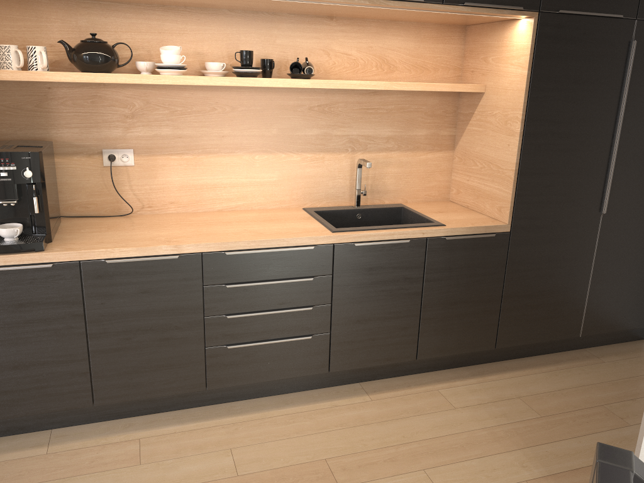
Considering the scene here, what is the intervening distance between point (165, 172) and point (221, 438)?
1350 millimetres

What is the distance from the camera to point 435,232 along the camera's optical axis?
9.27 feet

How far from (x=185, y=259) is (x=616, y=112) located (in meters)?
2.36

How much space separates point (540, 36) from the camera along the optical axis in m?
2.70

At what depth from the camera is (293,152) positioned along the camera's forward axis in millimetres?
3086

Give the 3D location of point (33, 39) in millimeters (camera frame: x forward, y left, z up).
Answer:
(2549, 1321, 924)

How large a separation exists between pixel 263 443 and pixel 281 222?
106cm

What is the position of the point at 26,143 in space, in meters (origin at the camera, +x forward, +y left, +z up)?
(2.49, 1.32, 0.44)

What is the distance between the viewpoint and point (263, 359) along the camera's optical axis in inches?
107

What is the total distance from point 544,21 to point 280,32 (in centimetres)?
130

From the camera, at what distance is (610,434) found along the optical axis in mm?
2621

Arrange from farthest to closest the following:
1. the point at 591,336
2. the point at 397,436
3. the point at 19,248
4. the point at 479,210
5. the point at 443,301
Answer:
the point at 591,336 → the point at 479,210 → the point at 443,301 → the point at 397,436 → the point at 19,248

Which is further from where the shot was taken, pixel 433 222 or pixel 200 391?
pixel 433 222

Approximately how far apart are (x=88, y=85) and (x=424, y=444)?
2296mm

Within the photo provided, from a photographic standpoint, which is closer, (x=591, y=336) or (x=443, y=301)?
(x=443, y=301)

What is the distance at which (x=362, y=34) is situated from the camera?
3.02 metres

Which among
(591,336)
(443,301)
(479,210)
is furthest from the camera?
(591,336)

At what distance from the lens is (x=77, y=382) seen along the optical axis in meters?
2.45

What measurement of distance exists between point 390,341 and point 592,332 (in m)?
1.35

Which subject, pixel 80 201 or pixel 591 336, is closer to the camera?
pixel 80 201

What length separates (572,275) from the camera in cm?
320

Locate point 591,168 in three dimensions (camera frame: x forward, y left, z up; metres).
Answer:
(3.03, -1.46, 0.39)

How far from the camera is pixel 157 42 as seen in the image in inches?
107
